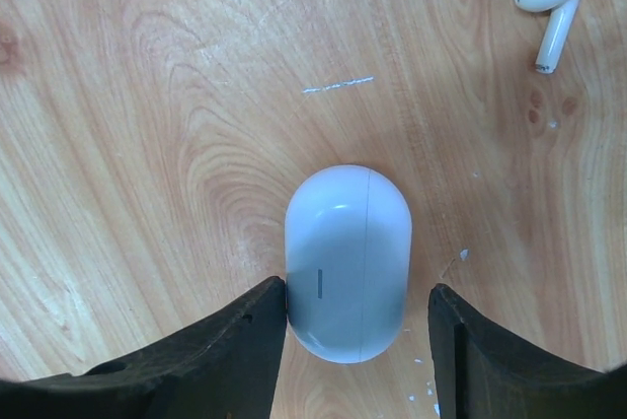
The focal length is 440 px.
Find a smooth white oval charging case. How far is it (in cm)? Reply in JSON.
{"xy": [349, 212], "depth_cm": 12.4}
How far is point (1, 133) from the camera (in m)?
0.143
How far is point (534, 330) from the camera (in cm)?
16.4
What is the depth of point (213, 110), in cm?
13.9
